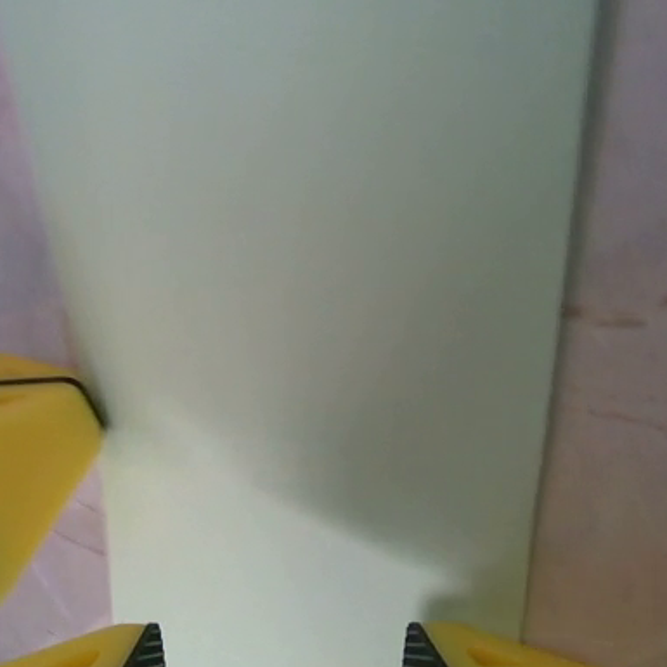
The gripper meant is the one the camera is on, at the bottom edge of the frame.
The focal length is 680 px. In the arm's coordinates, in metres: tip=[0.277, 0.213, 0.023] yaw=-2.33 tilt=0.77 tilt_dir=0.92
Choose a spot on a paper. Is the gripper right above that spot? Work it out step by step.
Paper: at (316, 278)
Spot straight below the gripper: (353, 596)
Gap right in the image ≈ -0.006 m
Gap up in the image ≈ 0.049 m
Image right, in the arm's axes = (cos(yaw), sin(yaw)) = (cos(-2.33), sin(-2.33)) = (-0.688, -0.725)
Image up, in the arm's axes = (-sin(yaw), cos(yaw)) = (0.725, -0.688)
Move = gap right · image right + gap up · image up = -0.006 · (-0.688, -0.725) + 0.049 · (0.725, -0.688) = (0.040, -0.029) m
Target = tip + move = (0.277, 0.213) + (0.040, -0.029) = (0.317, 0.184) m
Length of the move = √(0.040² + (-0.029)²) = 0.049 m
Lined up (within 0.02 m)? 0.049 ≥ 0.02, so no
